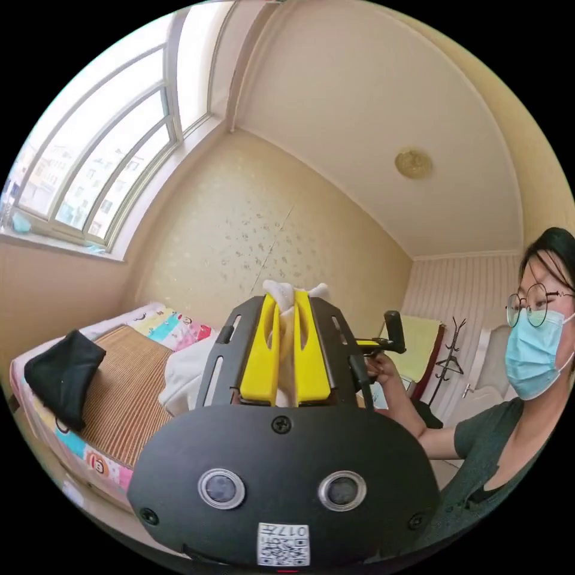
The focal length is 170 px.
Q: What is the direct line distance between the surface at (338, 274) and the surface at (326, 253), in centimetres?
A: 35.5 cm
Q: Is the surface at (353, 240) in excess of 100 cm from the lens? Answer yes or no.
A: Yes
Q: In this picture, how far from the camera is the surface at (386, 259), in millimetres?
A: 2699 mm
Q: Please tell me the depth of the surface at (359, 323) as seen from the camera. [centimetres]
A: 262.1 cm
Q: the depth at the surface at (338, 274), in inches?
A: 93.7 in
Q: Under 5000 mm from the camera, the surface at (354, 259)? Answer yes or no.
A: Yes
